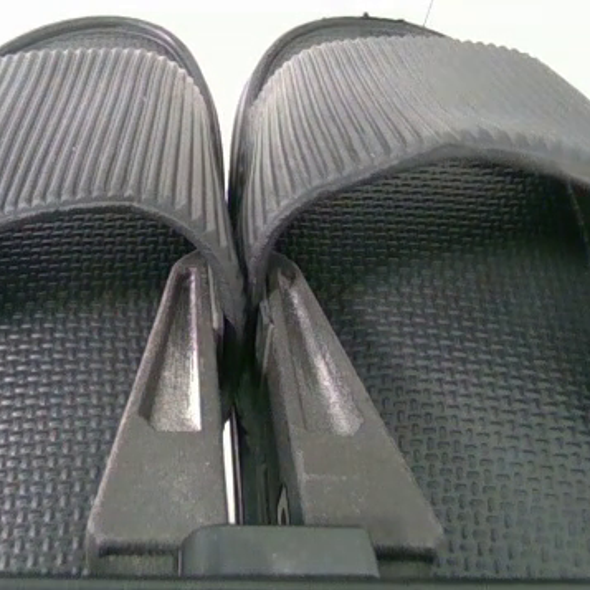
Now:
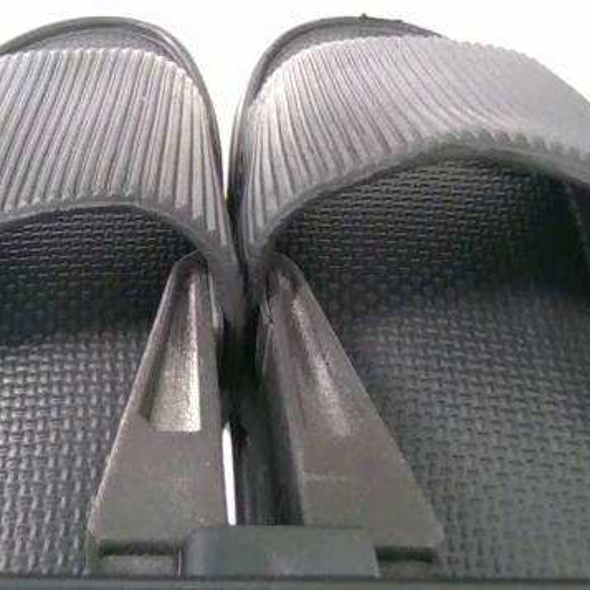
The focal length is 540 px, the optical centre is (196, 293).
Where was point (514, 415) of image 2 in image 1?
moved
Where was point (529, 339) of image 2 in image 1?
moved
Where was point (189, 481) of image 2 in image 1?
on the gripper
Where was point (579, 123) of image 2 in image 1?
on the gripper
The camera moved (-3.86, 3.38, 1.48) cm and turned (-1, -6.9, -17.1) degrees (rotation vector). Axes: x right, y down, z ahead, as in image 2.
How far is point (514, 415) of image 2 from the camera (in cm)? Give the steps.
Same point in image 1: it moved, so can't triangulate
Estimated depth ≈ 11.0 cm
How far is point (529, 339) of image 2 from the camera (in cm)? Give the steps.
Same point in image 1: it moved, so can't triangulate
Estimated depth ≈ 11.6 cm
